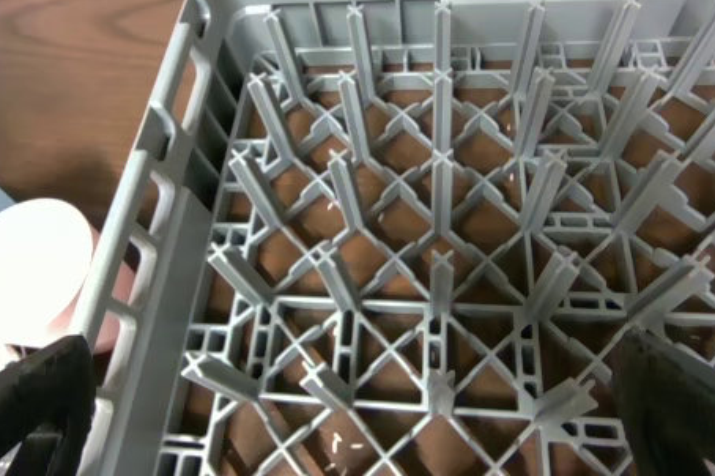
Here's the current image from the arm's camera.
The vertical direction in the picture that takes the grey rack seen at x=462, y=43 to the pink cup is down.
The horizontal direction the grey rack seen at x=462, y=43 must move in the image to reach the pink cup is left.
